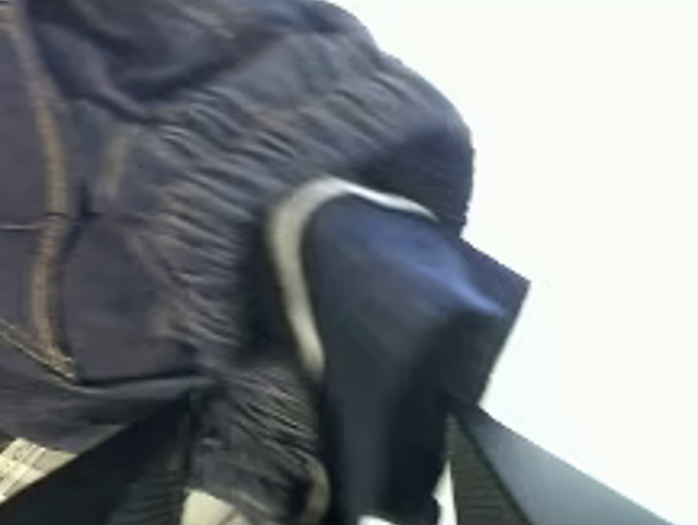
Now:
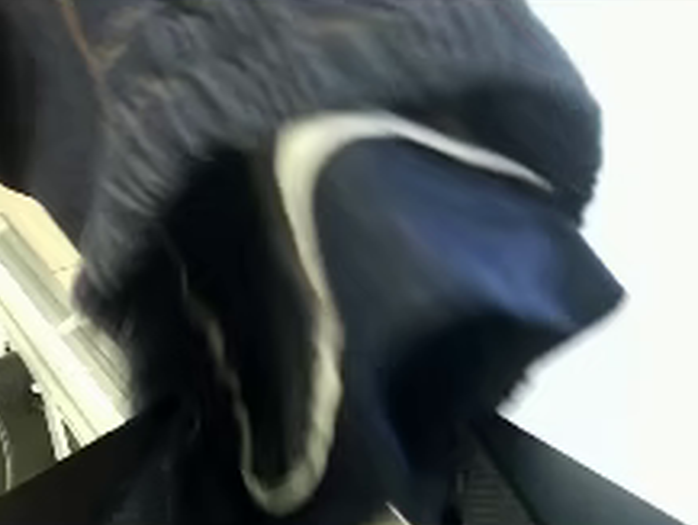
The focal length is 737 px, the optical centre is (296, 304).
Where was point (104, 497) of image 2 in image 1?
on the gripper
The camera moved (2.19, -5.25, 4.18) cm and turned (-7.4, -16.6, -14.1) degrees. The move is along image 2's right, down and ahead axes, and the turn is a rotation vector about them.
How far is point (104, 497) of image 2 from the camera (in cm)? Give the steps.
Same point in image 1: it moves with the camera, so can't triangulate
Estimated depth ≈ 13.9 cm
